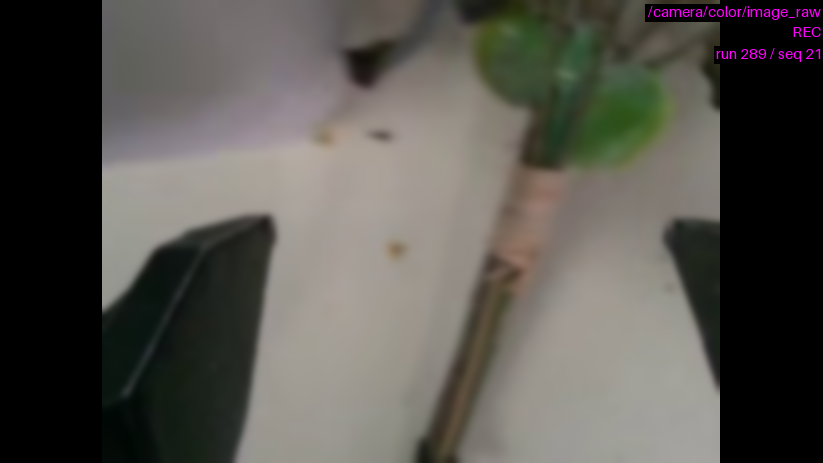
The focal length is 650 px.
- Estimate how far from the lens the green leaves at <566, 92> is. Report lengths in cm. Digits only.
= 14.0
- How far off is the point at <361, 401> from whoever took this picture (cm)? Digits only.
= 19.6
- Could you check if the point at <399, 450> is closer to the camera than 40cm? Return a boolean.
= true
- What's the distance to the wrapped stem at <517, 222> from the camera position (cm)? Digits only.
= 15.3
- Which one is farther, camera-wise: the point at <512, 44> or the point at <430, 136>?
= point at <430, 136>
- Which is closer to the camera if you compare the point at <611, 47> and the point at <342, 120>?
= point at <611, 47>
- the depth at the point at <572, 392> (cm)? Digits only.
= 17.9
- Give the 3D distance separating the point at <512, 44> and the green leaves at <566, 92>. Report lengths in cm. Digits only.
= 1.6
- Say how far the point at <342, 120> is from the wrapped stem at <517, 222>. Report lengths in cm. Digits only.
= 6.2
